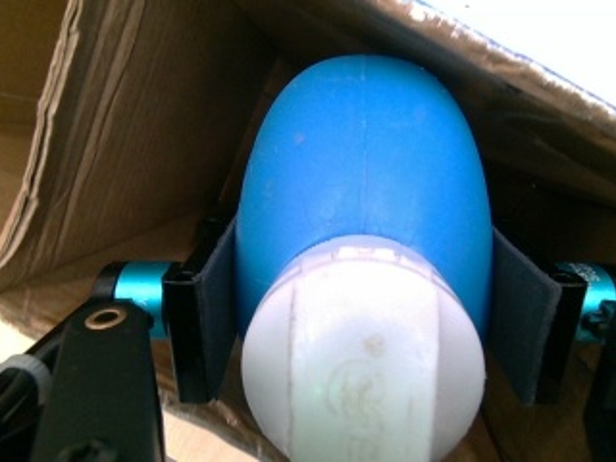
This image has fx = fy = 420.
**Depth difference? pixel <285, 76> vs. pixel <70, 149>. Tell me briefly.**
It's 134mm farther away.

**How far is pixel <613, 416> from me, looking through this camera? Tell me briefly.**
It's 66mm away.

**Measured from the camera, is pixel <272, 395> farther than pixel <222, 282>? (yes/no)**
no

**For this image, determine the depth of pixel <449, 56>. Tell me briefly.**
It's roughly 76mm from the lens.

**Estimate the camera's range to pixel <524, 387>. Tell me briefly.**
The camera is 80mm from pixel <524, 387>.

**What is the true 3D distance from pixel <272, 395> to pixel <70, 149>? Tell me briefly.**
About 72mm, straight-line.

